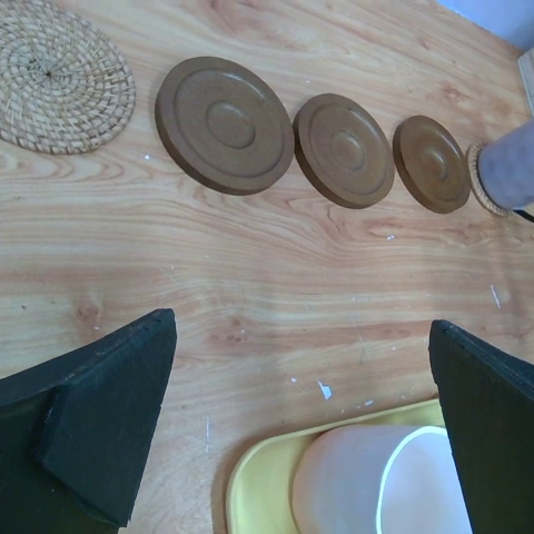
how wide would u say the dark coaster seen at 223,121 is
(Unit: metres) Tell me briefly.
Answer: Best guess: 0.108 m.
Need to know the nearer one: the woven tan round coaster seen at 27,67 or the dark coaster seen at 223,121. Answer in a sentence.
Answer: I'd say the woven tan round coaster.
